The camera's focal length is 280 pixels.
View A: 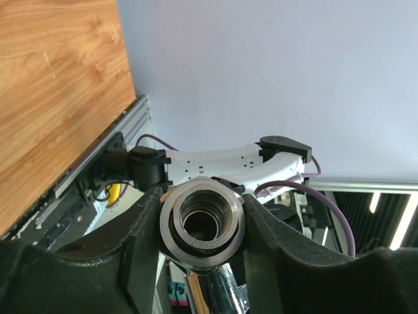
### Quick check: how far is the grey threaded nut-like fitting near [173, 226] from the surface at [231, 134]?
roughly 76.0 centimeters

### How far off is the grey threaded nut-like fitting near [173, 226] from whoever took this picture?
roughly 11.8 centimeters

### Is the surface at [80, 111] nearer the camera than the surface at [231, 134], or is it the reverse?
the surface at [80, 111]

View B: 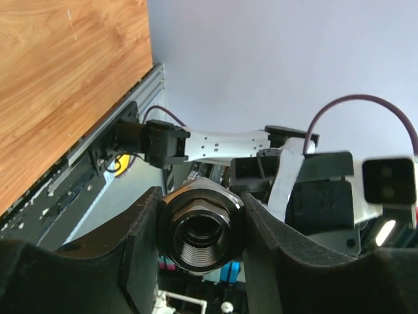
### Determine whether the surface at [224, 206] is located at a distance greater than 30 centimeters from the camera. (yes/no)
no

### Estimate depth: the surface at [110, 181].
roughly 58.8 centimeters

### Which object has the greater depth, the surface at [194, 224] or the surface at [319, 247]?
the surface at [194, 224]

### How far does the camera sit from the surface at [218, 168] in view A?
roughly 55.7 centimeters

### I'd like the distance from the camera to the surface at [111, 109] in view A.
roughly 63.8 centimeters

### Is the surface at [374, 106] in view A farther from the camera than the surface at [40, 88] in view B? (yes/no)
yes

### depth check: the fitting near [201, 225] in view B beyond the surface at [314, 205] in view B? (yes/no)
no

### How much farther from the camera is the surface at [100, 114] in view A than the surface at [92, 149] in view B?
9.5 centimeters

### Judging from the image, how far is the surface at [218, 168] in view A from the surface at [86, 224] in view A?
roughly 27.9 centimeters

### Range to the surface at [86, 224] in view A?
roughly 53.8 centimeters

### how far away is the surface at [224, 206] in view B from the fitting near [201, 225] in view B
roughly 1.4 centimeters

